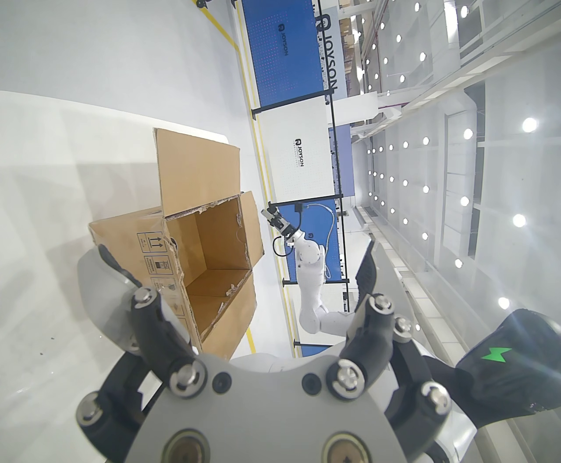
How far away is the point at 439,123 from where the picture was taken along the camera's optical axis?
4695mm

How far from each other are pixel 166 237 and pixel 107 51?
4.462ft

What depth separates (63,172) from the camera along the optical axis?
0.310 metres

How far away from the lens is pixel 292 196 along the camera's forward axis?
128.74 inches

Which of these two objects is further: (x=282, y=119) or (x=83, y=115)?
(x=282, y=119)

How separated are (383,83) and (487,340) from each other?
789.6cm

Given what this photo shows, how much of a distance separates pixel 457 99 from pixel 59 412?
6.598 m

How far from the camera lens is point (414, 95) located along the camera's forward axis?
15.270ft

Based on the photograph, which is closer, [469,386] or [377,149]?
[469,386]

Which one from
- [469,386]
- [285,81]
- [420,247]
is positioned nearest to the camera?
[469,386]

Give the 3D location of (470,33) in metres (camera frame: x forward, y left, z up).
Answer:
(3.116, -3.519, 3.505)

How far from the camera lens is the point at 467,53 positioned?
3.283 meters

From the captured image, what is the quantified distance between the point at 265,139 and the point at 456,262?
5.095 m

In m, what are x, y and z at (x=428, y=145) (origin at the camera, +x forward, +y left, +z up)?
(5.164, -4.107, 2.291)

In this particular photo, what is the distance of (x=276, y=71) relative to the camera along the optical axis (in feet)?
9.070

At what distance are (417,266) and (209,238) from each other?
697.2 centimetres

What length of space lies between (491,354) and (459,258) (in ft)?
18.808

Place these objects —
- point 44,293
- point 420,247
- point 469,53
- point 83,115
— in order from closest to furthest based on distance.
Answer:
1. point 44,293
2. point 83,115
3. point 469,53
4. point 420,247

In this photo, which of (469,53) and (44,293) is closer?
(44,293)

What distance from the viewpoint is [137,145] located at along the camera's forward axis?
1.473 ft

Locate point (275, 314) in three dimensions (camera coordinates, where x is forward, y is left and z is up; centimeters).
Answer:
(332.0, -12.4, -125.8)

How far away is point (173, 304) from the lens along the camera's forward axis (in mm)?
343

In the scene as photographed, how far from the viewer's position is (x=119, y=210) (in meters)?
0.400
